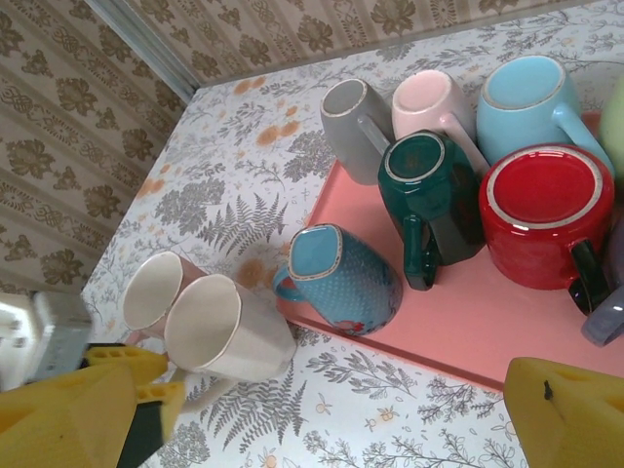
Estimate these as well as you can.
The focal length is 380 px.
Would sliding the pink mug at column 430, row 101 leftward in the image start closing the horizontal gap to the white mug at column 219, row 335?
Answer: Yes.
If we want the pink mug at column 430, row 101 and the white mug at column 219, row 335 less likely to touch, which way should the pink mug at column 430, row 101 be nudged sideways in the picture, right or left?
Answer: Right.
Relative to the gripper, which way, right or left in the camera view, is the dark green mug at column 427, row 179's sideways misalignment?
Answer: Right.
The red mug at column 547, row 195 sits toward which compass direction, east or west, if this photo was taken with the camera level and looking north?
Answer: East.
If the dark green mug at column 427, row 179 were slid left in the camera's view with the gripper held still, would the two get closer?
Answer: Yes.
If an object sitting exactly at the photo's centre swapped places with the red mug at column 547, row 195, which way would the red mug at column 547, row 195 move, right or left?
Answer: Left.
